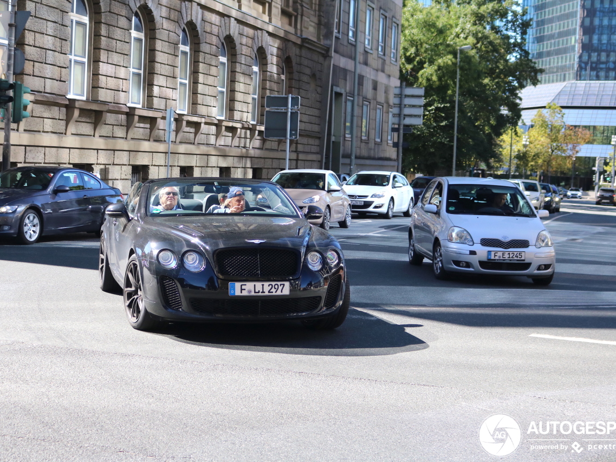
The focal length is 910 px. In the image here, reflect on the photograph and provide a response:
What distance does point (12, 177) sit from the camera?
54.3ft

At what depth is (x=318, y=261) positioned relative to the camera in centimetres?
743

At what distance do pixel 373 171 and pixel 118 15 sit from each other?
10079 millimetres

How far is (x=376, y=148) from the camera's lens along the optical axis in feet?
168

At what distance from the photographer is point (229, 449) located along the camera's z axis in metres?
4.45

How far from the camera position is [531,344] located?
7641 mm

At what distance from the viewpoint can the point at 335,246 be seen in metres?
7.72

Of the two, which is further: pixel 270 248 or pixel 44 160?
pixel 44 160

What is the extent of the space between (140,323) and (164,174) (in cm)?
2107

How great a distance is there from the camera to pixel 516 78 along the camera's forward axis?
213ft

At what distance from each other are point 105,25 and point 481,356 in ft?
65.4

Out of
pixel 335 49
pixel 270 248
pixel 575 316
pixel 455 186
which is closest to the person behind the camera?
pixel 270 248

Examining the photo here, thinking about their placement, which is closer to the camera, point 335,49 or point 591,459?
point 591,459

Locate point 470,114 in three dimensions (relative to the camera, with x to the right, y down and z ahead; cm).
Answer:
(1067, -765, 6006)

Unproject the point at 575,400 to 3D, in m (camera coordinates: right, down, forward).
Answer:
(1.65, 1.05, 5.65)

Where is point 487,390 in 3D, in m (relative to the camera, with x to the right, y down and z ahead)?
(1.15, 1.02, 5.88)

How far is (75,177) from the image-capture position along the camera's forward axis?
17.1 meters

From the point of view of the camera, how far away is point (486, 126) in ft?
208

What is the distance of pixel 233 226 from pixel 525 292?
5078 mm

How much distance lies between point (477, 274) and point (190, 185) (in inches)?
203

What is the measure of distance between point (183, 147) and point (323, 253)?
2215cm

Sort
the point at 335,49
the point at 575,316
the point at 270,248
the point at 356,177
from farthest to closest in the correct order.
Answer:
the point at 335,49
the point at 356,177
the point at 575,316
the point at 270,248

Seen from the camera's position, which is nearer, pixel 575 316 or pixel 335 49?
pixel 575 316
